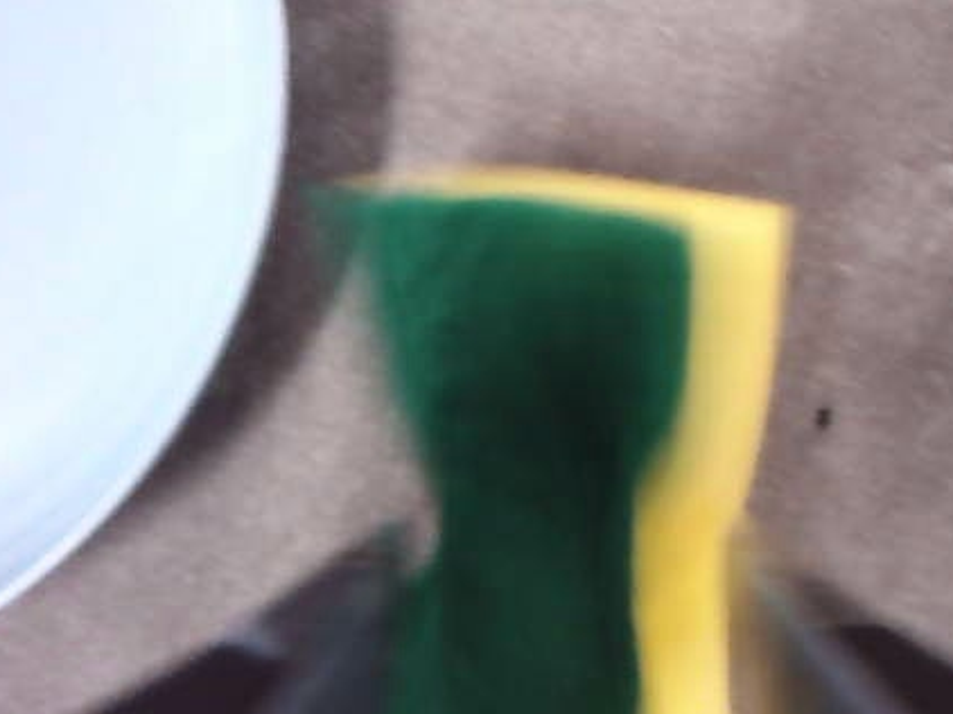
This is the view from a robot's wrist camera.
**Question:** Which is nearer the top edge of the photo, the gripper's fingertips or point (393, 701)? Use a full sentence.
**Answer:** The gripper's fingertips are closer to the top edge than point (393, 701).

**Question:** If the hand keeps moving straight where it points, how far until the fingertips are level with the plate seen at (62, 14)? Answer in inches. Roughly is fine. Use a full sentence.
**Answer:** Along where the gripper points, the separation between its tips and the plate seen at (62, 14) is 3 inches.

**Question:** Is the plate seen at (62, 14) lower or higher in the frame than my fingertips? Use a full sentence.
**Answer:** In the frame, the plate seen at (62, 14) appears higher than the fingertips.

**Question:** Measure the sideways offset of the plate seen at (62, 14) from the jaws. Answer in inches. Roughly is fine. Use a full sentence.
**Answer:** Measured left/right from the fingertips, the plate seen at (62, 14) sits 4 inches left.

